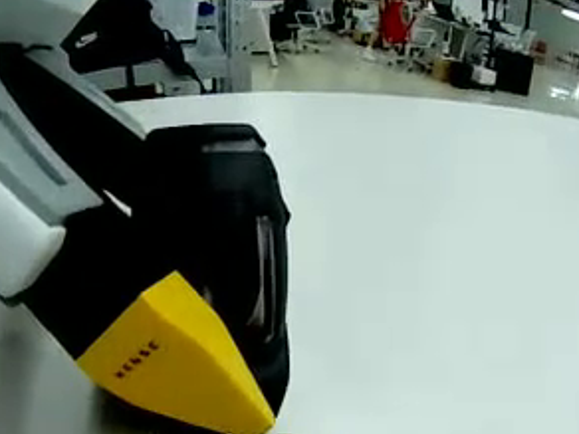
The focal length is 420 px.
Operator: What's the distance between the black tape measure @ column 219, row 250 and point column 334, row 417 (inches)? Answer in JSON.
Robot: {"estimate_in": 3.0}
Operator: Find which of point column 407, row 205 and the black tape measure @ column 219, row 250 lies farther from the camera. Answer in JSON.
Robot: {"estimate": "point column 407, row 205"}
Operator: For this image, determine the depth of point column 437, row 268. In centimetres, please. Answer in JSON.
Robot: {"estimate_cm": 21.8}
